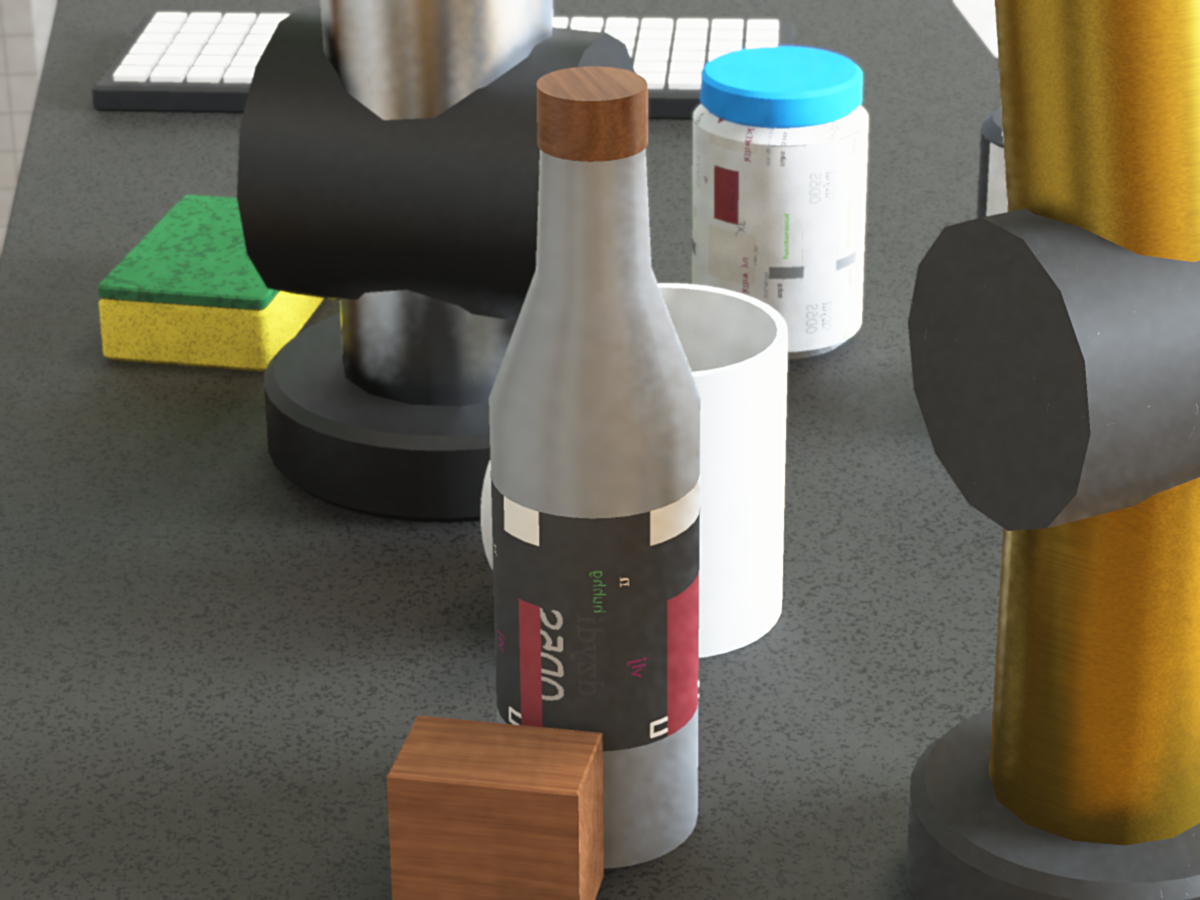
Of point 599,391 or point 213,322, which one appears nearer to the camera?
point 599,391

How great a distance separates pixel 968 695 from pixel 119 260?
516 millimetres

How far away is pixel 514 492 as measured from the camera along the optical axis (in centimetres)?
81.5

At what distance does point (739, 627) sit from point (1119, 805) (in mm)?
205

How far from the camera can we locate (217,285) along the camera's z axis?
118.5 centimetres

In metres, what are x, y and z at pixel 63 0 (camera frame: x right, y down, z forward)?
(-0.309, -0.259, 1.676)

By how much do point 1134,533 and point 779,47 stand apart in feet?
1.582

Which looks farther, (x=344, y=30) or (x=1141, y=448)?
(x=344, y=30)

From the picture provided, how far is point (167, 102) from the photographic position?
4.877 feet

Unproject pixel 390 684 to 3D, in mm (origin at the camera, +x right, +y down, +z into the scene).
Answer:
(-69, 77, 955)

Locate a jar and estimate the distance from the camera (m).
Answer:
(783, 188), 1.158 m

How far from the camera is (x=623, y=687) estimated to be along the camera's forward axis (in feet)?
2.724

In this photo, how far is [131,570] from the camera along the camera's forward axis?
1.030m

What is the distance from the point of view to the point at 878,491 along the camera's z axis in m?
1.083

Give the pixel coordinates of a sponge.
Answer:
(196, 295)

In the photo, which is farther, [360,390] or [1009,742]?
[360,390]

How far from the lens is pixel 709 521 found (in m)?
0.949

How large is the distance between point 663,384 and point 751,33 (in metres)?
0.777

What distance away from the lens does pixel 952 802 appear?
2.695 ft
